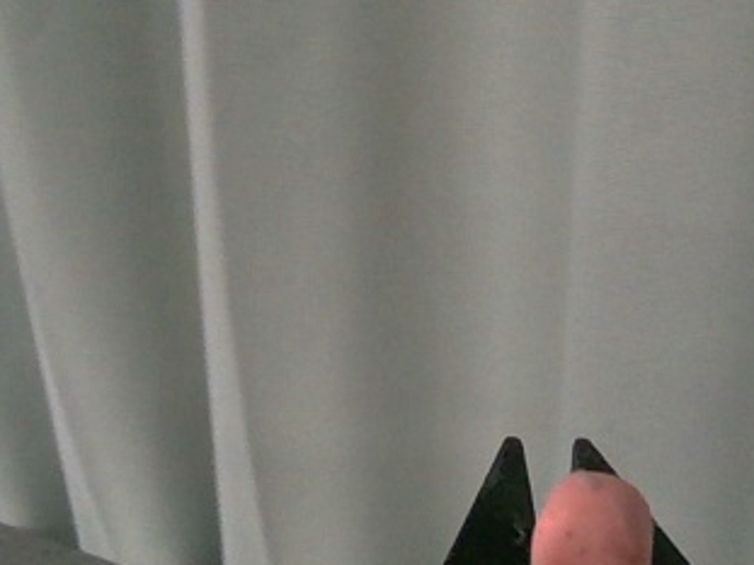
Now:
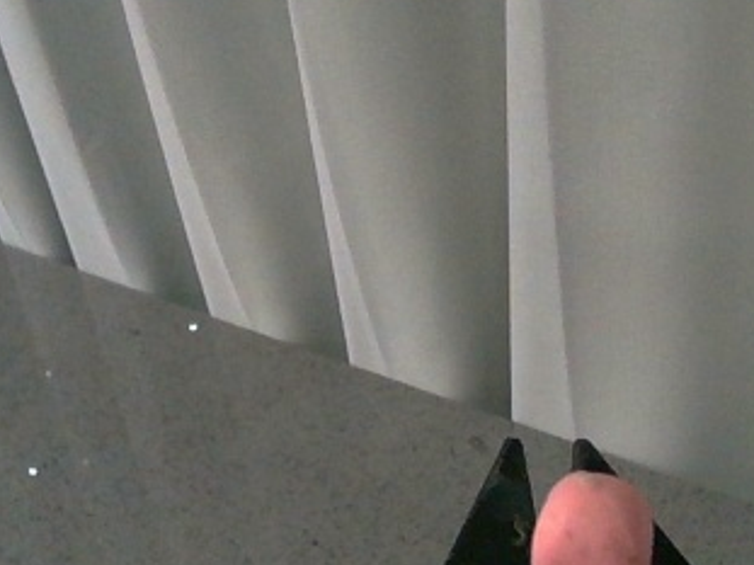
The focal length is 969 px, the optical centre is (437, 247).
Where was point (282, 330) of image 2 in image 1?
[16, 518]
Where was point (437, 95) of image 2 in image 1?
[151, 321]
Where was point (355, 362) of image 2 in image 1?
[85, 549]
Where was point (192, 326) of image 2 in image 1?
out of view
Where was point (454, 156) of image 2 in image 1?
[168, 371]
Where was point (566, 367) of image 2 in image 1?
[268, 557]
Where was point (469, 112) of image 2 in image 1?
[180, 335]
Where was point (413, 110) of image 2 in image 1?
[129, 333]
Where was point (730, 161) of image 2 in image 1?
[393, 386]
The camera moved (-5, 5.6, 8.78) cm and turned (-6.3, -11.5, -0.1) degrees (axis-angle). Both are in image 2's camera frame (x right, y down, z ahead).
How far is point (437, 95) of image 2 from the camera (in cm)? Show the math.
In image 1: (151, 321)
Lens distortion: small
With the camera's turn undone = (151, 321) rotated by (6.3, 11.5, 0.1) degrees = (354, 213)
Parallax in y = 213 - 95 = 118 px
Pixels from centre = 213 - 247 = -34 px
Depth = (focal length * move down - pixels from centre * move ahead) / parallax = (969 * 5.6 - (-34) * 8.78) / 118 = (5426.4 - (-298.52)) / 118 = 5724.92 / 118 = 48.5 cm
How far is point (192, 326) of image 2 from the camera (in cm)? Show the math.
In image 1: out of view, so can't triangulate
Depth by eye ~ 67.1 cm
